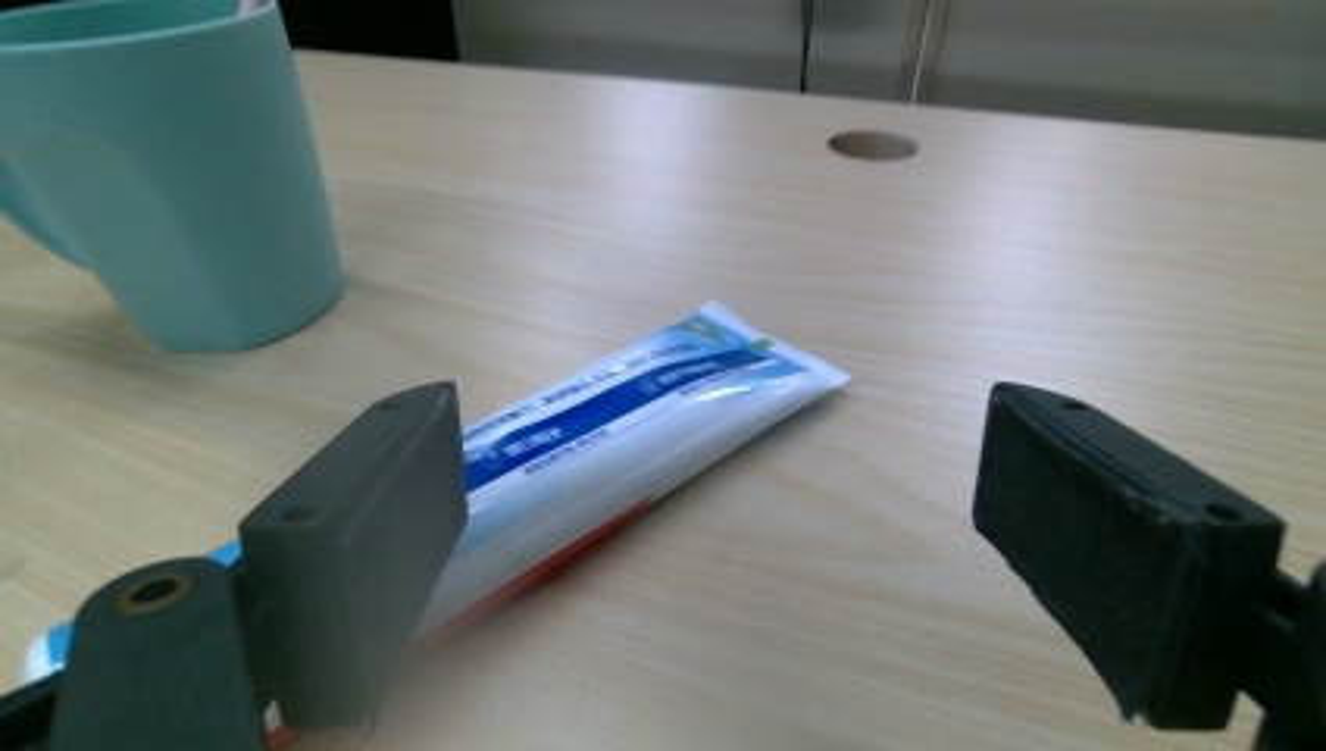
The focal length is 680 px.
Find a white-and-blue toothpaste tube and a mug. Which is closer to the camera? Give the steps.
White-and-blue toothpaste tube: at (592, 445), depth ≈ 15.8 cm
Mug: at (164, 186), depth ≈ 19.3 cm
Comparison: 15.8 < 19.3
Closer: white-and-blue toothpaste tube
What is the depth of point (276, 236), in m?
0.221
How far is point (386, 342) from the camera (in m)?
0.236
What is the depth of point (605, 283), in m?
0.267
